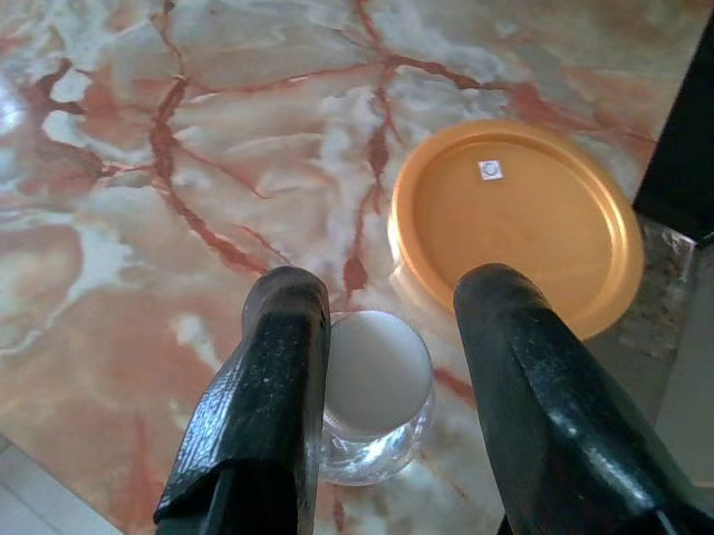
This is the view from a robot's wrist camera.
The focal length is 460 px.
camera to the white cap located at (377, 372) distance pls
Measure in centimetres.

Roughly 9.6 centimetres

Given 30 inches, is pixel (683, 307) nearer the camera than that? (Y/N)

N

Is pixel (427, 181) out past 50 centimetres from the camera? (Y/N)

N

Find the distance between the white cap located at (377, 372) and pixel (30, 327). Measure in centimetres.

Roughly 23.0 centimetres

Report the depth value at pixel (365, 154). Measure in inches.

Roughly 12.2 inches

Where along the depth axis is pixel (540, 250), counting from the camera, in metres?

Roughly 0.233 metres

